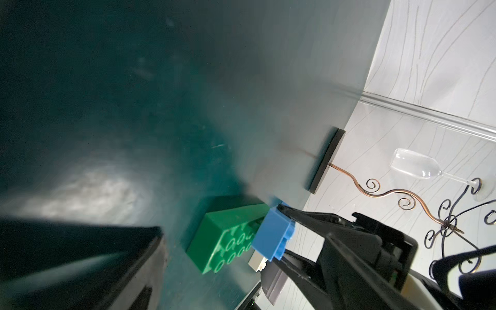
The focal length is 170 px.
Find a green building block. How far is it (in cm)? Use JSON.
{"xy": [228, 228], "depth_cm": 11.8}
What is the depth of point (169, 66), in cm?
6.1
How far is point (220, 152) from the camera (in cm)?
10.6
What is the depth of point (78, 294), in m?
0.071
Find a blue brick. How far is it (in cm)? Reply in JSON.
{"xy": [276, 230], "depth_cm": 14.0}
